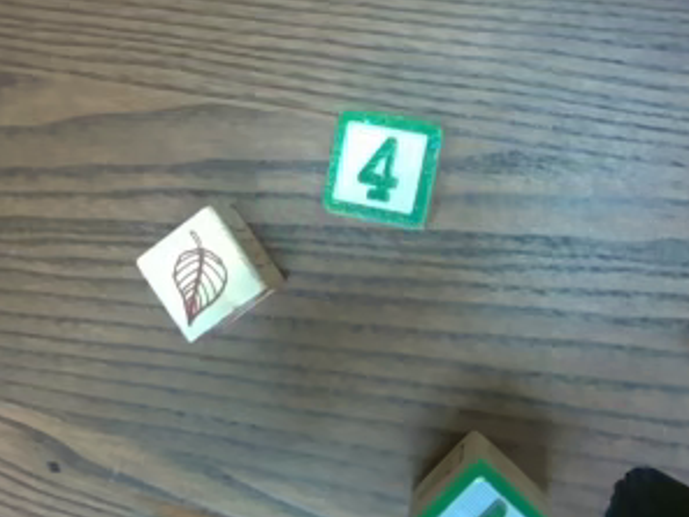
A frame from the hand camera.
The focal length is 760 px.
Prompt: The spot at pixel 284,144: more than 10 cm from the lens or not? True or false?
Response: true

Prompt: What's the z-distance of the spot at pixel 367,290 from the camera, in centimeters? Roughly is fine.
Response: 24 cm, roughly.

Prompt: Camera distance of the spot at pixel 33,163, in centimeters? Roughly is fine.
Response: The spot at pixel 33,163 sits about 26 cm away.

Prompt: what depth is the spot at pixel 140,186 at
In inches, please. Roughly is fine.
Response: Around 10 in.

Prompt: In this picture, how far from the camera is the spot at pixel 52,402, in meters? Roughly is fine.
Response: Maybe 0.26 m.

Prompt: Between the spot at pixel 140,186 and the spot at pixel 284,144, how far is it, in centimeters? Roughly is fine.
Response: Estimated: 5 cm.

